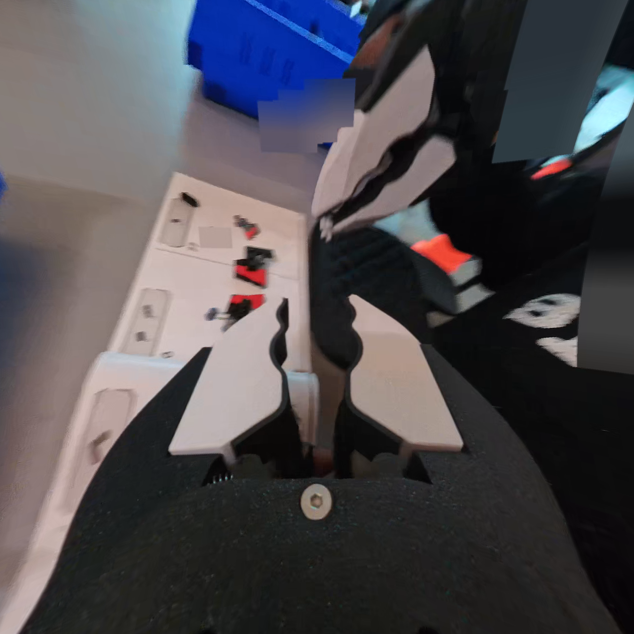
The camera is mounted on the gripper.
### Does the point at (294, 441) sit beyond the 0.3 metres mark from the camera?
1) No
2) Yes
1

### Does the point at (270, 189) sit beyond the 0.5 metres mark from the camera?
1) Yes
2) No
2

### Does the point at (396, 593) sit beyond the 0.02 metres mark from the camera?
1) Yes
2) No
1

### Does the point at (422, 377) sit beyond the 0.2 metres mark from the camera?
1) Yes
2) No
2

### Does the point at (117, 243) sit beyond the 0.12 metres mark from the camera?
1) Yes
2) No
1

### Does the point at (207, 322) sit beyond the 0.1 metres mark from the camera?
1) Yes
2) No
1

